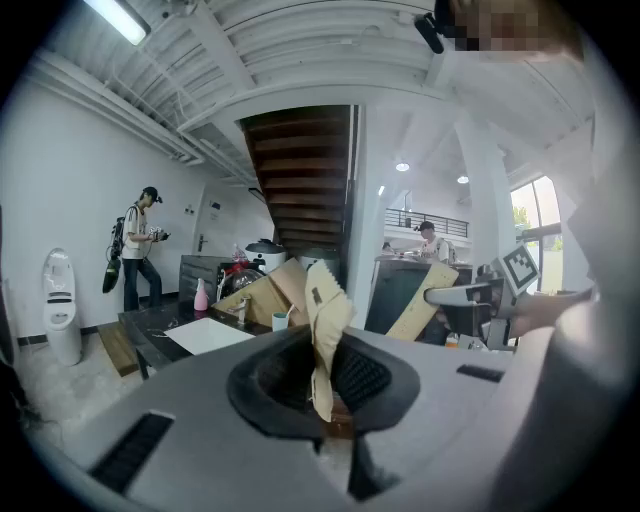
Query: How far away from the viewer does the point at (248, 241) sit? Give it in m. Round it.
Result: 3.94 meters
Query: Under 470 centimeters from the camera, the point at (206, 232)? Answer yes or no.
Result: Yes
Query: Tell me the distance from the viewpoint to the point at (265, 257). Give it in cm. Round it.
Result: 182 centimeters
